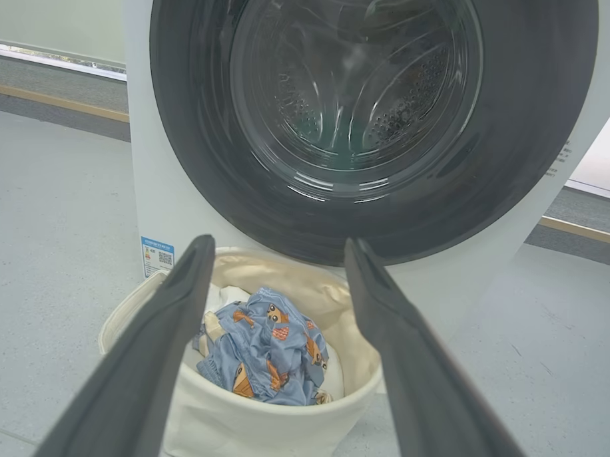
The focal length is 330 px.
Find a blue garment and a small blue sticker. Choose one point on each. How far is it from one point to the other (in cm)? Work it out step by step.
Blue garment: at (265, 361), depth ≈ 38.7 cm
Small blue sticker: at (158, 253), depth ≈ 62.3 cm
Difference across the image ≈ 23.4 cm
Depth difference = 62.3 - 38.7 = 23.6 cm
Straight-line distance = sqrt(difference across the image^2 + depth difference^2) = sqrt(23.4^2 + 23.6^2) = 33.2 cm
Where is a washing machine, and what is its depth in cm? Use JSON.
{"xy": [377, 110], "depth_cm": 44.9}
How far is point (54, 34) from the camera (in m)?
1.352
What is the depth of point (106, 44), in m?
1.317
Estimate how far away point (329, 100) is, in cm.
45.9
